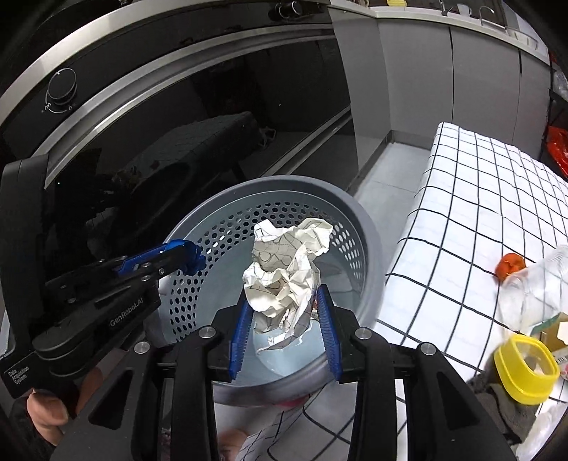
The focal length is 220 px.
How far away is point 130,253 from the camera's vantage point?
0.941 feet

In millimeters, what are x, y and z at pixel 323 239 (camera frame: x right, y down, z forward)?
(21, -2, 118)

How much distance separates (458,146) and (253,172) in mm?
400

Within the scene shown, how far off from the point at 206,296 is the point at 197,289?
0.019 metres

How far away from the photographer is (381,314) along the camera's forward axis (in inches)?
6.34

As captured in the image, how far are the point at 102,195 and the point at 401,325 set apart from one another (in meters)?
0.378

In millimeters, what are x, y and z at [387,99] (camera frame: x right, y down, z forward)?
(525, -730, 852)

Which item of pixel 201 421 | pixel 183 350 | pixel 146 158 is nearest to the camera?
pixel 201 421

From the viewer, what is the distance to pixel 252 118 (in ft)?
1.188

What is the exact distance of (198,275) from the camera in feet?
1.037

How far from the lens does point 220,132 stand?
0.326 meters

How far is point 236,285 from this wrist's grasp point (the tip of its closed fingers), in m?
0.246

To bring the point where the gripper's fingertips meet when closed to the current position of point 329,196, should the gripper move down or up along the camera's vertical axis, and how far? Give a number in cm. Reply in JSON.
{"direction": "up", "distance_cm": 8.8}

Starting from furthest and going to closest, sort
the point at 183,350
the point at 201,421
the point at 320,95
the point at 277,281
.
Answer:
the point at 320,95 → the point at 277,281 → the point at 183,350 → the point at 201,421

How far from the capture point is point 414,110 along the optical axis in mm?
822

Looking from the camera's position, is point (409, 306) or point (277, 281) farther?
point (409, 306)

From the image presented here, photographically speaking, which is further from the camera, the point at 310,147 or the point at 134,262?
the point at 310,147

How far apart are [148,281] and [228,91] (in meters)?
0.340

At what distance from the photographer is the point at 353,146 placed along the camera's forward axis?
2.348 feet

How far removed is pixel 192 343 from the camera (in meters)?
0.069

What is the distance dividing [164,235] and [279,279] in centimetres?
29.7

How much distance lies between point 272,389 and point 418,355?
0.106 meters

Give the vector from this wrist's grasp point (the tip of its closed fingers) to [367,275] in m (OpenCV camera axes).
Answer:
(0.064, -0.011, 0.033)

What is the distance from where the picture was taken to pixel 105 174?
0.689ft

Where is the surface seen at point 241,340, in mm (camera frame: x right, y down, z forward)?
(-17, 39, 79)

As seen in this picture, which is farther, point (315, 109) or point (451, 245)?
point (315, 109)

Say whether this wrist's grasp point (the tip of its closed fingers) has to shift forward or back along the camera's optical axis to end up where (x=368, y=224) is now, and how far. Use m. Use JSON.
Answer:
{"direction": "forward", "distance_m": 0.064}
